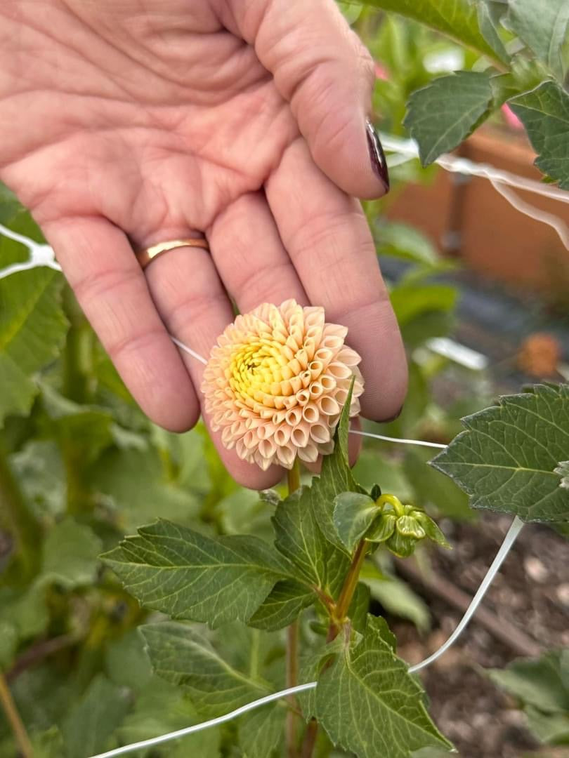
Q1. The gold ring, length end to end, in mm?
A1. 23 mm

Q2. How wide does the hand have to open to take the peach dahlia bloom, in mm?
A2. 41 mm

Q3. Give me a length estimate for the serrated leaf at (x=197, y=572). Give it in mm.
A3. 42 mm

Q4. depth of the serrated leaf at (x=197, y=572)
Give it in mm.
A4. 252 mm

